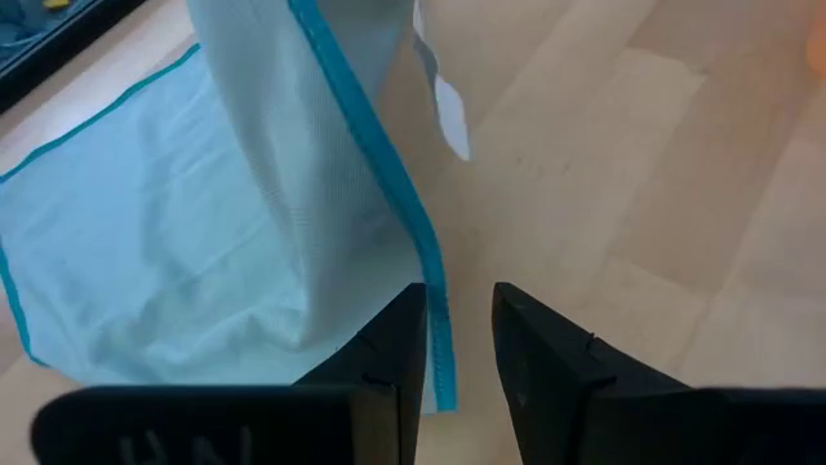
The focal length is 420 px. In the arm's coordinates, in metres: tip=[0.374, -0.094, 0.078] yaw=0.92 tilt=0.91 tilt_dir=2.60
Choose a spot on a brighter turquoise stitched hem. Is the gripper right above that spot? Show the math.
Brighter turquoise stitched hem: pixel (47, 147)
Spot straight below the gripper: (469, 383)
Offset right in the image ≈ -0.310 m
Offset up in the image ≈ 0.186 m
Image right, in the arm's axes = (cos(yaw), sin(yaw)) = (cos(0.92), sin(0.92)) = (0.606, 0.796)
Image up, in the arm's axes = (-sin(yaw), cos(yaw)) = (-0.796, 0.606)
Move = offset right · image right + offset up · image up = -0.310 · (0.606, 0.796) + 0.186 · (-0.796, 0.606) = (-0.336, -0.134) m
Target = tip + move = (0.374, -0.094) + (-0.336, -0.134) = (0.038, -0.228) m
Distance to move = √((-0.336)² + (-0.134)²) = 0.362 m
Lined up (within 0.02 m)? 0.362 ≥ 0.02, so no
